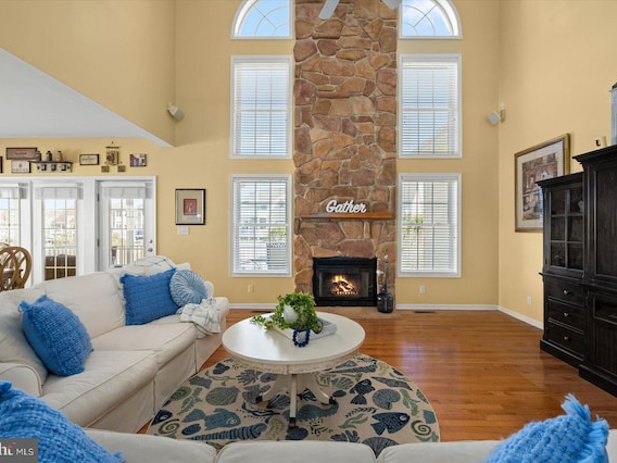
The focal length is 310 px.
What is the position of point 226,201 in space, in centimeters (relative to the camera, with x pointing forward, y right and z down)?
(525, -138, -50)

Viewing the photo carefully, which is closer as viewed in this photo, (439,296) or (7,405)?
(7,405)

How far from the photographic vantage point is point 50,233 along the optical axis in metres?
5.36

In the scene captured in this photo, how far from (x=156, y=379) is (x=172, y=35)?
5251 millimetres

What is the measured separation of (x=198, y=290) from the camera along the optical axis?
322 centimetres

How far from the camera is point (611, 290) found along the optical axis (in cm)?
249

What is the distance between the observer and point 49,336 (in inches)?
69.8

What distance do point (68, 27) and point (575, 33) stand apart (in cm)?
529

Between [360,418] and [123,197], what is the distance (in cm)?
512

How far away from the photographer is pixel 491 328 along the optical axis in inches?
162

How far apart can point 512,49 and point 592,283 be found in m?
3.91

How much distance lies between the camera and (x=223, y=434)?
1.99 meters

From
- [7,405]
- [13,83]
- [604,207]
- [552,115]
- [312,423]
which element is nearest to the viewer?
[7,405]

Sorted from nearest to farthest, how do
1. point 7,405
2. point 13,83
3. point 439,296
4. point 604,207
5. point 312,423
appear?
point 7,405, point 312,423, point 604,207, point 13,83, point 439,296

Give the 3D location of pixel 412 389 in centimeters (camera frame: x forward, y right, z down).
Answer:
(254, 85, 129)

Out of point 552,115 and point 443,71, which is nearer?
point 552,115

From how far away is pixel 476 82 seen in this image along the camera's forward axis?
5.09 metres

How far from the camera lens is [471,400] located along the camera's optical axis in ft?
7.83

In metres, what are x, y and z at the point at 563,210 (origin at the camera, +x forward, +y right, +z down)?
(3.28, 2.70, -0.22)

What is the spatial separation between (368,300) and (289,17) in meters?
4.86

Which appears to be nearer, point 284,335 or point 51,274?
point 284,335

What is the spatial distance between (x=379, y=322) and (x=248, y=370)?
220 centimetres

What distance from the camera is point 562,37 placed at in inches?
149
